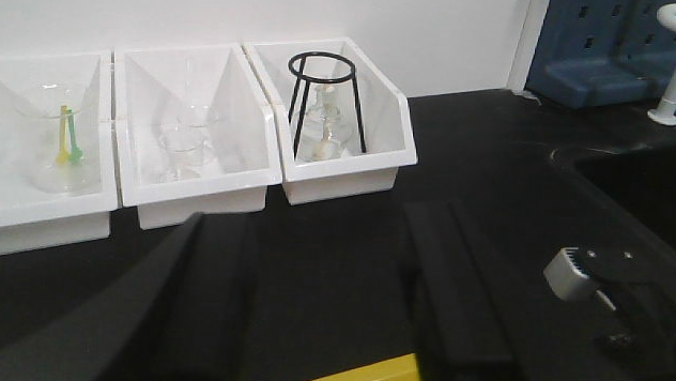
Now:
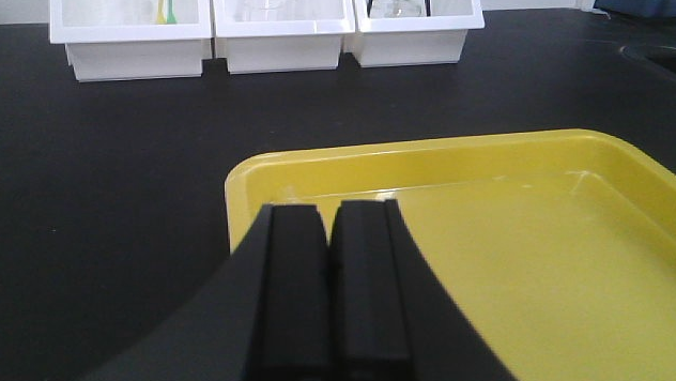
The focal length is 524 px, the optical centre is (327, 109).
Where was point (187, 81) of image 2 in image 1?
[92, 247]
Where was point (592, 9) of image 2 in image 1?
[522, 91]
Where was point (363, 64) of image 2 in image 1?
[292, 202]
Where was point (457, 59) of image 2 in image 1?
[390, 186]
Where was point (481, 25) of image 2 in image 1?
[414, 160]
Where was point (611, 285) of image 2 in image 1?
out of view
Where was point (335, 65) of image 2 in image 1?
[262, 207]
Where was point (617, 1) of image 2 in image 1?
[548, 88]
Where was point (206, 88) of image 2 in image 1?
[114, 257]
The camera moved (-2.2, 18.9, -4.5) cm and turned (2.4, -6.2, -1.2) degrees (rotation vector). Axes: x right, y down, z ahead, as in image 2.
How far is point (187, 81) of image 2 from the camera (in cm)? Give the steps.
In image 1: (92, 247)
Lens distortion: small
Corrected for the turn = (92, 247) rotated by (-2.4, 6.2, 1.2) degrees = (152, 260)
Shift in y = 260 - 81 = 179 px
Pixels from centre = 260 - 109 = 151 px
Depth = (focal length * move down - pixels from centre * move ahead) / shift = (524 * 18.9 - 151 * (-4.5)) / 179 = (9903.6 - (-679.5)) / 179 = 10583.1 / 179 = 59.1 cm
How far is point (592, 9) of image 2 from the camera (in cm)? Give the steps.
In image 1: (522, 91)
Lens distortion: small
Corrected for the turn = (522, 91) rotated by (-2.4, 6.2, 1.2) degrees = (590, 118)
Shift in y = 118 - 9 = 109 px
Pixels from centre = 118 - 109 = 9 px
Depth = (focal length * move down - pixels from centre * move ahead) / shift = (524 * 18.9 - 9 * (-4.5)) / 109 = (9903.6 - (-40.5)) / 109 = 9944.1 / 109 = 91.2 cm
